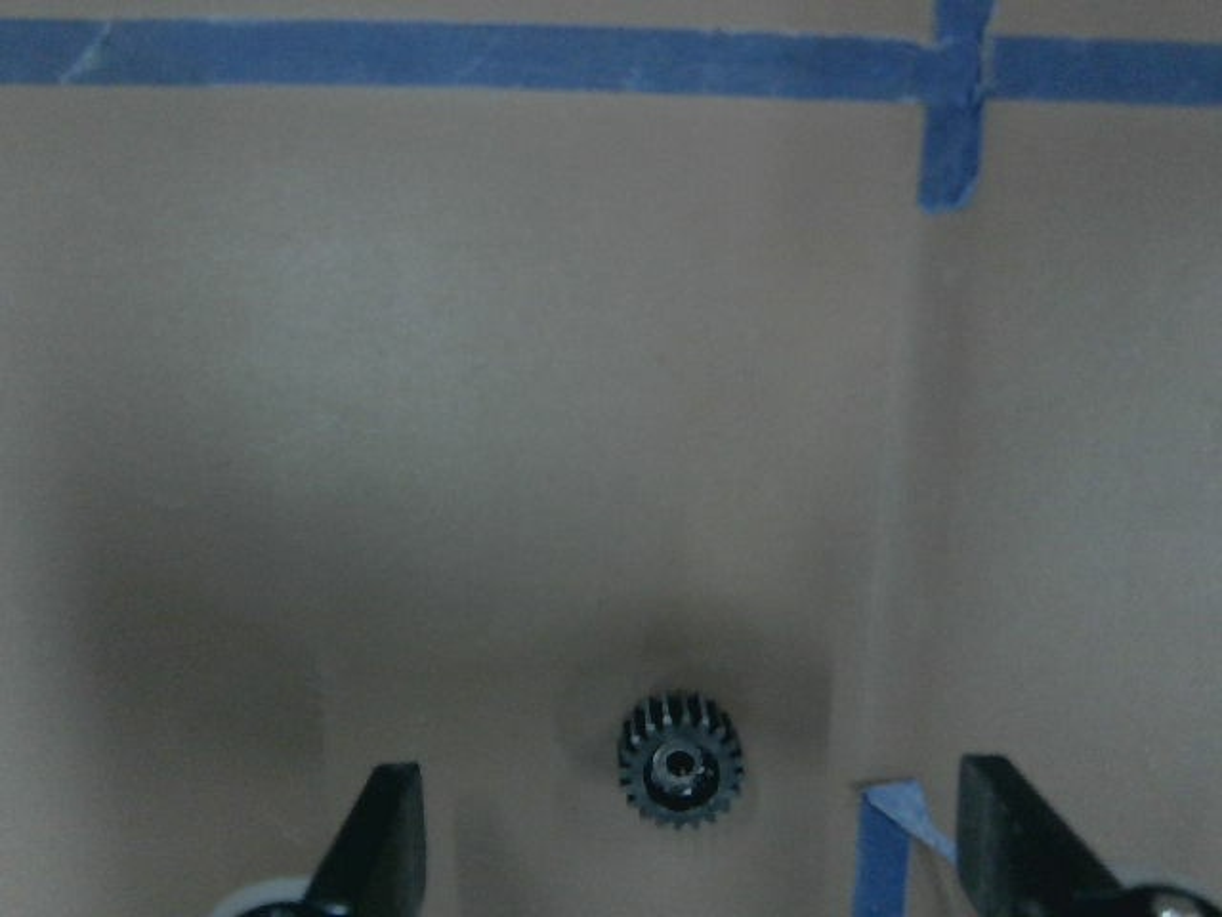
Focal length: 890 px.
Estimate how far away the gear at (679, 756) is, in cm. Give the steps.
Actual size ≈ 2.2 cm
Edge pixels: (674, 692), (686, 823)
Apparent size = √((686 - 674)² + (823 - 692)²) = 132 px
Depth = focal length · actual size / apparent size = 890 · 2.2 / 132 = 14.8 cm
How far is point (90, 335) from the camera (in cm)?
14.9
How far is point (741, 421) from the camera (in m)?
0.152
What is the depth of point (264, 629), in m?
0.157
